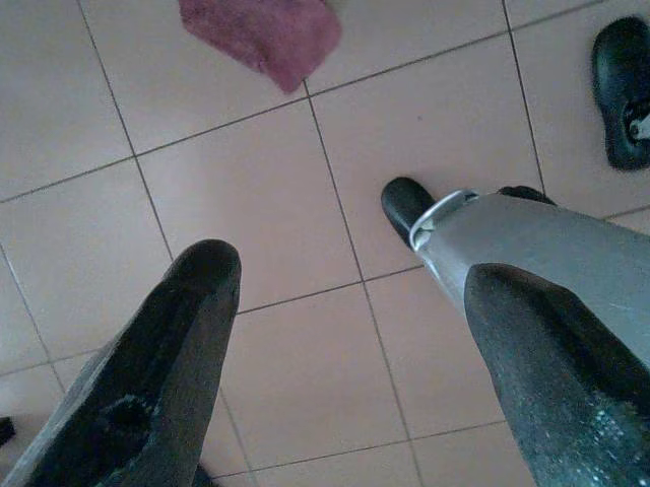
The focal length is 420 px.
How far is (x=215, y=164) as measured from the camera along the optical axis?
0.641 meters

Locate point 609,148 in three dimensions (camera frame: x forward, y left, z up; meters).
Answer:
(0.561, -0.392, 0.125)

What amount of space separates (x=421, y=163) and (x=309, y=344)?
1.146 feet

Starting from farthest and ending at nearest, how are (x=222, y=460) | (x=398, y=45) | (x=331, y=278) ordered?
(x=222, y=460), (x=331, y=278), (x=398, y=45)

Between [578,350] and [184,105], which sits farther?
[184,105]

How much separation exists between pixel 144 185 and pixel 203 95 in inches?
6.83

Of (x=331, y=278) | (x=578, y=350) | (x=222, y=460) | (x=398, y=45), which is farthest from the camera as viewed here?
(x=222, y=460)

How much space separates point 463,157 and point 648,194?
26.0cm

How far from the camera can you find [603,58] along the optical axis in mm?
534

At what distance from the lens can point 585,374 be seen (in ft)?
0.197

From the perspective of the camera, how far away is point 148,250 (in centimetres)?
68.7

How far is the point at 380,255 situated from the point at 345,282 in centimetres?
7.2

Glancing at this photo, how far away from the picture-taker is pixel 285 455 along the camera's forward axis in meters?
0.768

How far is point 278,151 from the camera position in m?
0.627

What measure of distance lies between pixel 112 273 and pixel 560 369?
75.9cm

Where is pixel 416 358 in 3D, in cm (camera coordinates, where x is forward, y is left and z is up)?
(68.3, -15.3, -19.8)

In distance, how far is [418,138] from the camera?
59.7cm

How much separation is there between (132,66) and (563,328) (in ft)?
2.304

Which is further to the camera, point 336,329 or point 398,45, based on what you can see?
point 336,329

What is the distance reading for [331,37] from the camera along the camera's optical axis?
57.7 centimetres

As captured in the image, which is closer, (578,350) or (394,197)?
(578,350)

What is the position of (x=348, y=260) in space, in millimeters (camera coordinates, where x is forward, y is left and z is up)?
(656, -38, -33)

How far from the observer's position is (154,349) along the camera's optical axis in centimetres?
6.2
